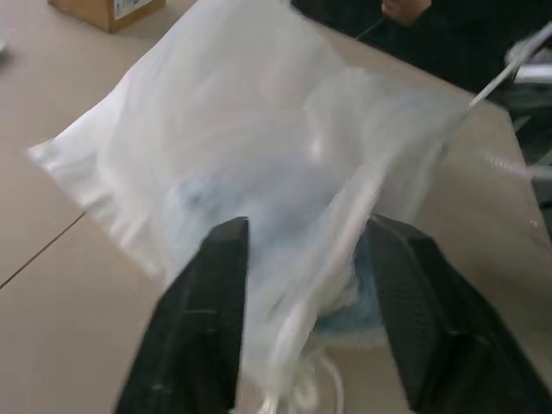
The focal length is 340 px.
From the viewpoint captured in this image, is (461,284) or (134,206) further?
(134,206)

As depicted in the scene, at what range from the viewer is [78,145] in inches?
10.19

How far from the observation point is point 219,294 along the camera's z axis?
66mm

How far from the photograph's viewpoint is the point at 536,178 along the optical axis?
42.4cm

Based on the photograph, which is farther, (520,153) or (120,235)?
(520,153)

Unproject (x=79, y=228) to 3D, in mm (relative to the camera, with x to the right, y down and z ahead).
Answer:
(-127, 13, 219)

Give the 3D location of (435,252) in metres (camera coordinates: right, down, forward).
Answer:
(0.034, 0.009, 0.073)

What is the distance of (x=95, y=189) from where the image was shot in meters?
0.240

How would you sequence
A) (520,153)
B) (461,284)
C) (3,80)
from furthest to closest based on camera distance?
1. (520,153)
2. (3,80)
3. (461,284)

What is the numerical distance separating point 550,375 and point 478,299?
0.250 meters

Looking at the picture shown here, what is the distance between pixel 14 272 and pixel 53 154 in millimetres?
98

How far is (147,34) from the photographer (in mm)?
392

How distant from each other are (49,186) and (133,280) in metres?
0.095

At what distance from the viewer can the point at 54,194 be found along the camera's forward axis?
0.751ft

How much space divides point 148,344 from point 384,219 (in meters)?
0.067

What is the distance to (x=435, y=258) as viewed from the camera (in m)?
0.071

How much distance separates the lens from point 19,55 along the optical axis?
30.8 cm

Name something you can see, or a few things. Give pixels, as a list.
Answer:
- bag [277,155]
